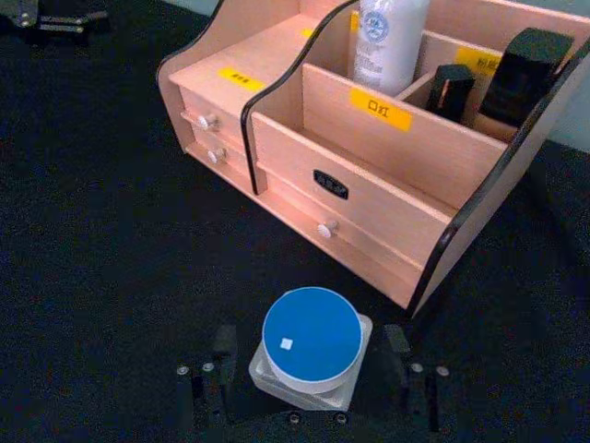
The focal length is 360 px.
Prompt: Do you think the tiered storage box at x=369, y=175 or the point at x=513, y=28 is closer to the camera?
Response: tiered storage box at x=369, y=175

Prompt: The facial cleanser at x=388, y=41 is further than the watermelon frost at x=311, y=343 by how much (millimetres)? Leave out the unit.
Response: 48

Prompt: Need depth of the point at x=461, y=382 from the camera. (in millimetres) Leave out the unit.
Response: 224

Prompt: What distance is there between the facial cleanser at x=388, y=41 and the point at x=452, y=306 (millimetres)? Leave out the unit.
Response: 186

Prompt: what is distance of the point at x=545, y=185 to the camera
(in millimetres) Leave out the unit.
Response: 322

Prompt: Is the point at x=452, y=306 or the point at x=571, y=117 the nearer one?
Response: point at x=452, y=306

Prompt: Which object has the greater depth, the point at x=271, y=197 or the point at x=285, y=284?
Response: point at x=271, y=197

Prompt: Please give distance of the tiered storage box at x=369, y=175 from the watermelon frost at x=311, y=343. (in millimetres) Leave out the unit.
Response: 102

